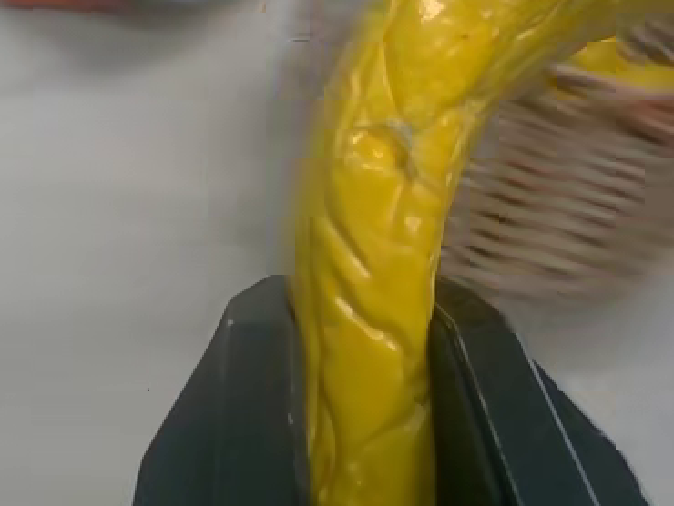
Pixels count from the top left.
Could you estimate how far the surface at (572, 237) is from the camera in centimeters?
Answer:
24.4cm.
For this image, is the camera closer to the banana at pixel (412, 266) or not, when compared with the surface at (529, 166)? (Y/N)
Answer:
Y.
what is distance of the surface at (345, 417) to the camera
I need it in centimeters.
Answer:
6.8cm.
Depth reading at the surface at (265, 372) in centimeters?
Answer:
6.4cm.
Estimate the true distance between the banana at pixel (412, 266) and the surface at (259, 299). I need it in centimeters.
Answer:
1.6cm.
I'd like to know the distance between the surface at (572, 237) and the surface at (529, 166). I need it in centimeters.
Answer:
3.4cm.
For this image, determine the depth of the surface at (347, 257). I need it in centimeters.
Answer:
7.2cm.
